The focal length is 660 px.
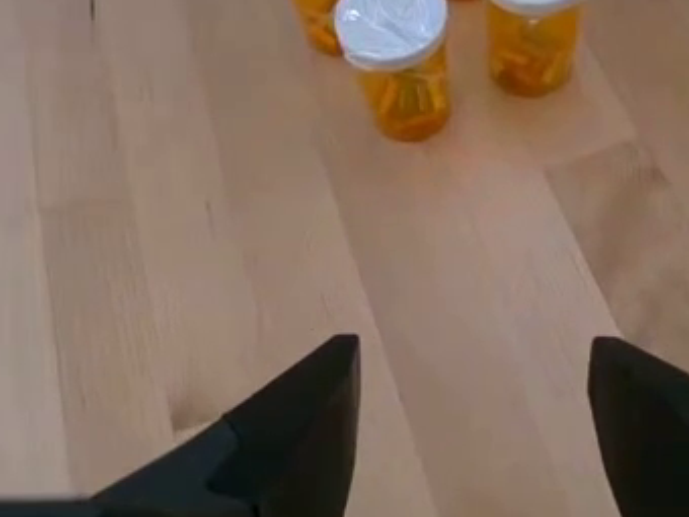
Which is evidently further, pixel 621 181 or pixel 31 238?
pixel 31 238

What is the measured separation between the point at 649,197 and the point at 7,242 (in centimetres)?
29.7

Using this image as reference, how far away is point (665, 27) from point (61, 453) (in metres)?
0.331

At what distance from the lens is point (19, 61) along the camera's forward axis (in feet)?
1.230

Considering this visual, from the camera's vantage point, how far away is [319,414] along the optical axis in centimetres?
7.6

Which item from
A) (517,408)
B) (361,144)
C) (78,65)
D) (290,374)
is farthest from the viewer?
(78,65)

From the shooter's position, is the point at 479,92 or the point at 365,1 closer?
the point at 365,1

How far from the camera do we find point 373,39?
25.0 cm

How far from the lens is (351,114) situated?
1.043ft

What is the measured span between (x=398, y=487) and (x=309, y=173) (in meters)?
0.145

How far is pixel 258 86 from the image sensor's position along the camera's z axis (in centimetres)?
33.6

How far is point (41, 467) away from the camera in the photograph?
11.12 inches

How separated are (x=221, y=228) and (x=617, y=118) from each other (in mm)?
187

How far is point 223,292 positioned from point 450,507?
132 millimetres

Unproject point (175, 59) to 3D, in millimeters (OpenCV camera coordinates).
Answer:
(-87, -104, 353)

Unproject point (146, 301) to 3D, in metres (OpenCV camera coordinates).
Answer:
(-0.086, 0.019, 0.302)

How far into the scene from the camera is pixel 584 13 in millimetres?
312

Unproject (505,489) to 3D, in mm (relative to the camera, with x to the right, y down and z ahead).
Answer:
(60, 86, 239)

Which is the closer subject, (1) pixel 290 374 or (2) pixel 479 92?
(1) pixel 290 374

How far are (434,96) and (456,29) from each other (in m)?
0.065

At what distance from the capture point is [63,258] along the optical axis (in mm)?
320

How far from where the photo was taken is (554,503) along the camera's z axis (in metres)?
0.233

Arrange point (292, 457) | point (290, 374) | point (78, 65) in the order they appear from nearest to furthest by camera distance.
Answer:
point (292, 457), point (290, 374), point (78, 65)
